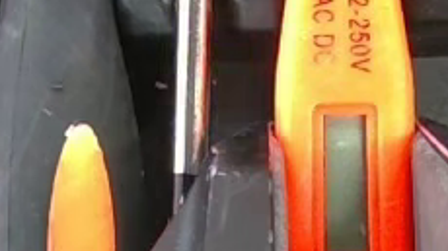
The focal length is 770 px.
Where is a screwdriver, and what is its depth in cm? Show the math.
Position in the image: (343, 125)
Edge pixels: (276, 97), (414, 93)
Apparent size = √((414 − 276)² + (97 − 93)²) = 138 px
Actual size ≈ 1.7 cm
Distance from the camera = focal length × actual size ÷ apparent size = 770 × 1.7 ÷ 138 = 9.5 cm
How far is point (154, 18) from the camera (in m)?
0.110
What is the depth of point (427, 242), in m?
0.087
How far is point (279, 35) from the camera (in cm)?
10.8
